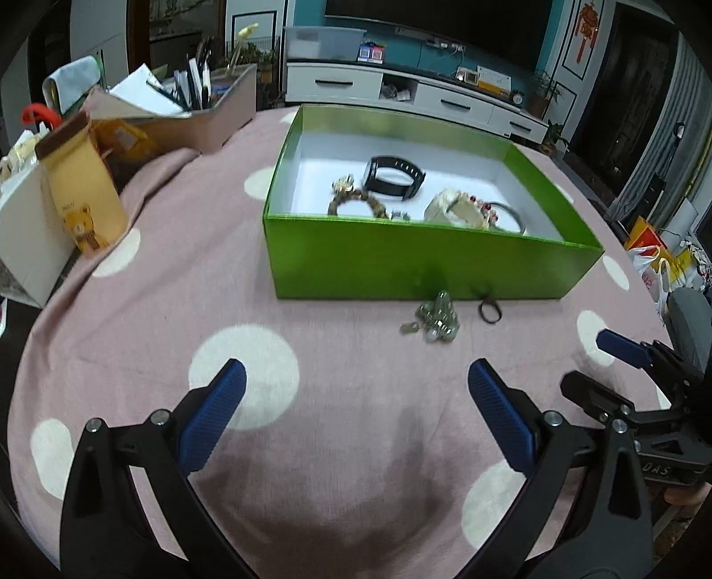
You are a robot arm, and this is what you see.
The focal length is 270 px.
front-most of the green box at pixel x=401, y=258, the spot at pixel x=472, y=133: green box at pixel x=401, y=258
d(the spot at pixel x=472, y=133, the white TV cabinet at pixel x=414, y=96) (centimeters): 160.8
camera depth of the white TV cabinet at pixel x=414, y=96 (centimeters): 148.1
